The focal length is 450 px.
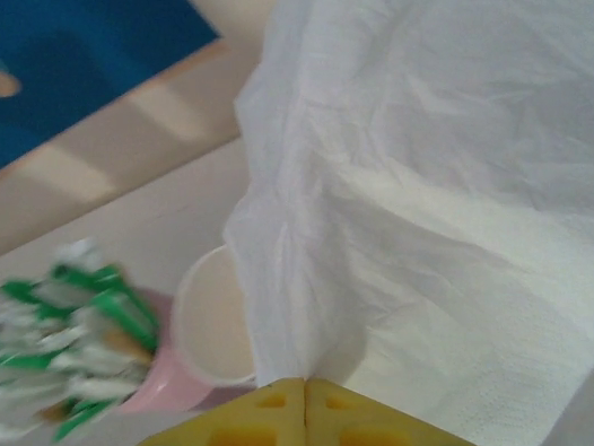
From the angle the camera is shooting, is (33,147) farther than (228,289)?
Yes

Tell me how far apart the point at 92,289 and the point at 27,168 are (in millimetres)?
369

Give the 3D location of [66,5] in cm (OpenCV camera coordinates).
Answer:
(-21.3, -20.1, 41.7)

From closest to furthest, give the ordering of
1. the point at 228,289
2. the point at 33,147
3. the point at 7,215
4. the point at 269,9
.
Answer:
1. the point at 228,289
2. the point at 269,9
3. the point at 33,147
4. the point at 7,215

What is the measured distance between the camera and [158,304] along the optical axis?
0.358 metres

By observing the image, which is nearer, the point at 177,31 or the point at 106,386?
the point at 106,386

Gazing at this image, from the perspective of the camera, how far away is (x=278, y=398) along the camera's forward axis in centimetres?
8.0

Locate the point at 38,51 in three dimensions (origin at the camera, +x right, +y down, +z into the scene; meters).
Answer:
(-0.260, -0.173, 0.453)

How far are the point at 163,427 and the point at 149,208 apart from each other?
0.290m

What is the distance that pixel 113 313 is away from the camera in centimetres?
29.1

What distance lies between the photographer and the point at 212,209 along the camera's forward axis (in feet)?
1.869

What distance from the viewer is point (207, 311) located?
28.0cm

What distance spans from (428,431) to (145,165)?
627 millimetres

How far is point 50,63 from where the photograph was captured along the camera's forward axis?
18.39 inches

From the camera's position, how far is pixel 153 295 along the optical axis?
0.371 metres

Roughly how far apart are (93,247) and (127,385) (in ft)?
0.328

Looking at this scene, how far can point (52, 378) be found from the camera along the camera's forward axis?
0.303m
